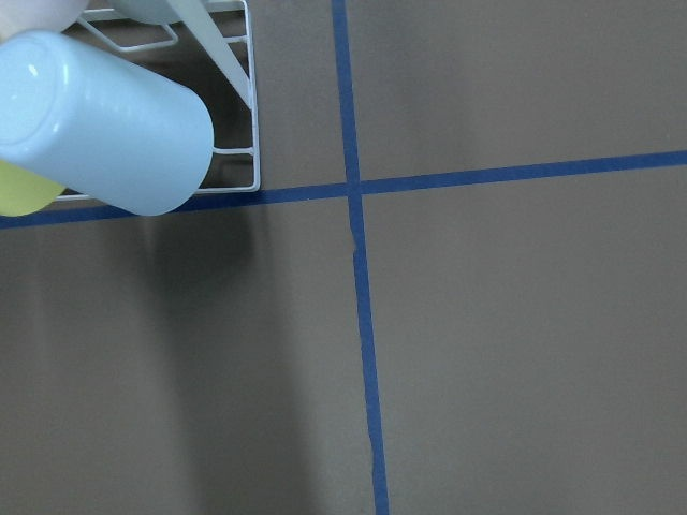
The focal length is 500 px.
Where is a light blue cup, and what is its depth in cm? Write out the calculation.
Position in the image: (108, 124)
Opposite edges: (71, 189), (123, 59)
Apparent size = sqrt((123 - 71)^2 + (189 - 59)^2) = 140 px
Real size ≈ 6.3 cm
Distance from the camera = focal length * real size / apparent size = 500 * 6.3 / 140 = 22.5 cm
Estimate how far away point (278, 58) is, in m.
0.351
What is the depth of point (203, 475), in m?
0.360
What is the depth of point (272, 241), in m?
0.355
